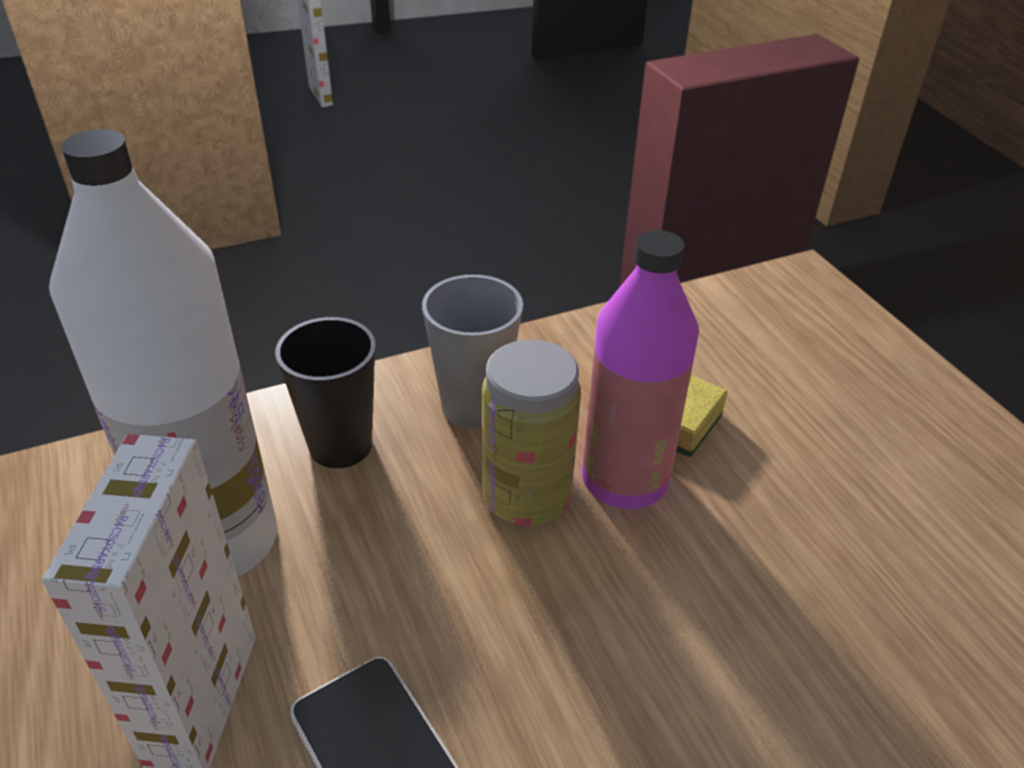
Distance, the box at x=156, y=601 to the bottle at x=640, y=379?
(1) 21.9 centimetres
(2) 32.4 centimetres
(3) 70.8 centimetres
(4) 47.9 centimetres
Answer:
2
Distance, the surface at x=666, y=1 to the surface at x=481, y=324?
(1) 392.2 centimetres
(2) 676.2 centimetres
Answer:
1
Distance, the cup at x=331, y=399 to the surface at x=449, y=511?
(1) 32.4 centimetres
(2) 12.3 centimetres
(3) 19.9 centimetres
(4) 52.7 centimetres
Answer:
2
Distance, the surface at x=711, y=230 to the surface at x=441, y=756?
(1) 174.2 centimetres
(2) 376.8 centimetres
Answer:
1
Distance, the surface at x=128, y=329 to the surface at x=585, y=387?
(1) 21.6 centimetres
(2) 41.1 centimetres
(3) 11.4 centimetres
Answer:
2
